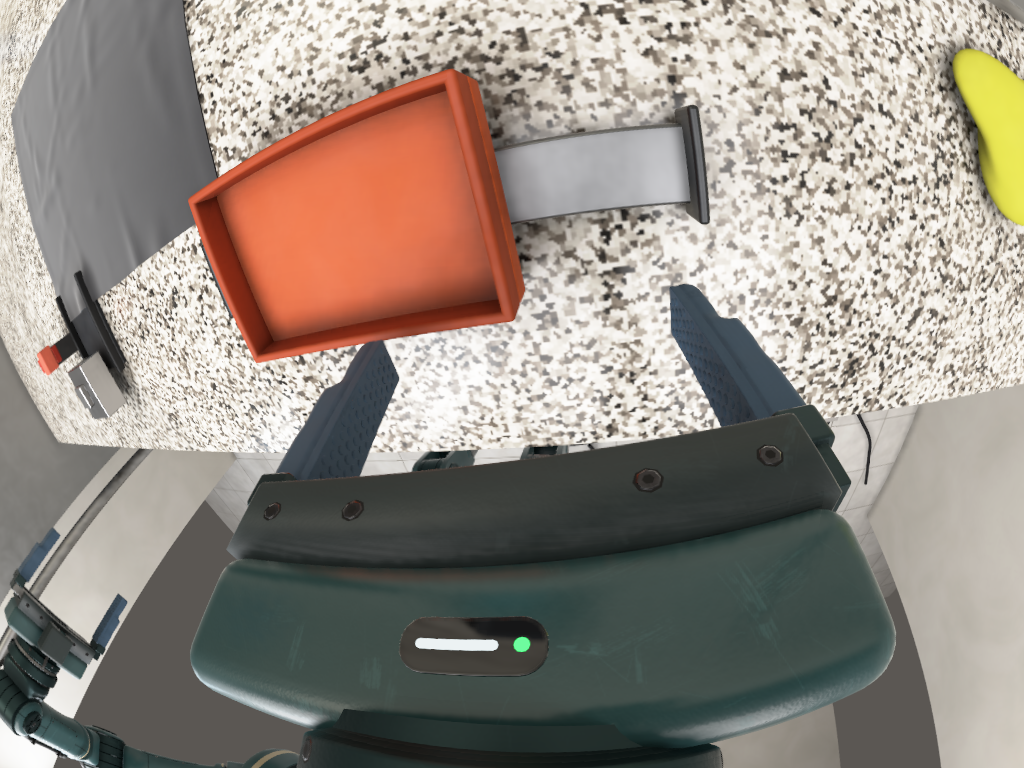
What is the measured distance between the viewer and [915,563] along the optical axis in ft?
3.343

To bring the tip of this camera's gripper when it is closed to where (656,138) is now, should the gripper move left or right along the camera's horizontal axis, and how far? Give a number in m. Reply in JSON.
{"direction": "right", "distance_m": 0.054}

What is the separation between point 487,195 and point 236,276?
0.145m

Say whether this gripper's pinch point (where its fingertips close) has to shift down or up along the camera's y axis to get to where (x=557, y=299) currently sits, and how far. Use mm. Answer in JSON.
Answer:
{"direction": "up", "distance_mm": 24}

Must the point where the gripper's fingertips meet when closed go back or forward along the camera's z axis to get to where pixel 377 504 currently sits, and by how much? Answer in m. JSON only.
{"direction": "back", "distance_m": 0.085}

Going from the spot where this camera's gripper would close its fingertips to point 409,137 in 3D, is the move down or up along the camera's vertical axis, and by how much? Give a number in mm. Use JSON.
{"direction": "up", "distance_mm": 79}

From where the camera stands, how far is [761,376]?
0.086m

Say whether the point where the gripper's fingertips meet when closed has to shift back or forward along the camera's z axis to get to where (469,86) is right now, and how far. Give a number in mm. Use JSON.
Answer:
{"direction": "back", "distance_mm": 29}

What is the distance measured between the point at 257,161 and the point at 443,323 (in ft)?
0.366

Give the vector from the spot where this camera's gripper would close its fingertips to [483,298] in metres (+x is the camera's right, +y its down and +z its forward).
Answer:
(-0.018, -0.018, 0.023)

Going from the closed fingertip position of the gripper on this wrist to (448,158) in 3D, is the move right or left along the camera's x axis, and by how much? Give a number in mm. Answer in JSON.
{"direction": "left", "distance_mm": 30}

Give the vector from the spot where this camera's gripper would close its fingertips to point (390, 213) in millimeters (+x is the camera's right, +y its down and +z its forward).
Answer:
(-57, -54, 6)

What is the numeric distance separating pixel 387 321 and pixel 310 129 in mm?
93

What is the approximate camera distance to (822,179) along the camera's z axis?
5.43 inches

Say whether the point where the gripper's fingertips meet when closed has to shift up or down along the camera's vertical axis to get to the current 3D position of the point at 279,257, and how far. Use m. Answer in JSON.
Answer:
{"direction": "up", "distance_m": 0.045}

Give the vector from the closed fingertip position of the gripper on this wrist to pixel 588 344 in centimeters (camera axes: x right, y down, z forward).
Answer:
(3.6, -0.2, 6.1)

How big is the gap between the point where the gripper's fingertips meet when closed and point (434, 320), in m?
0.041

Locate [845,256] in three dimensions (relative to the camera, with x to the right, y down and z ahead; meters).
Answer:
(0.175, -0.067, 0.155)

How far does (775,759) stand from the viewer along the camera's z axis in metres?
1.375

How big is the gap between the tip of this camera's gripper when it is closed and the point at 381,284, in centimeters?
7.5
